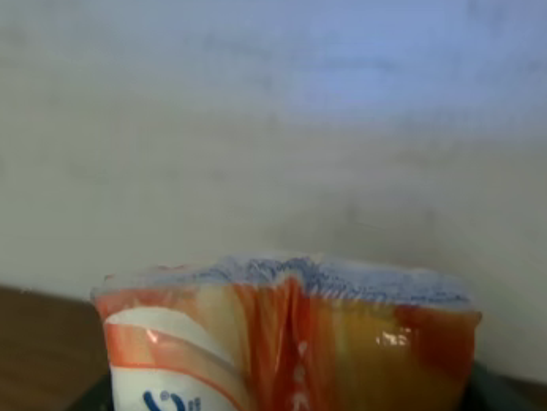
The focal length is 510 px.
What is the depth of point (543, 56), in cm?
15.5
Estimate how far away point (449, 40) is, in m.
0.158
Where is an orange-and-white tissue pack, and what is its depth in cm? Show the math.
Pixel: (290, 359)
Edge pixels: (111, 372), (468, 372)
Size in pixels = 468 - 111 = 357 px
Physical size ≈ 5.2 cm
Depth = focal length · physical size / size in pixels = 510 · 5.2 / 357 = 7.4 cm
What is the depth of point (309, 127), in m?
0.188
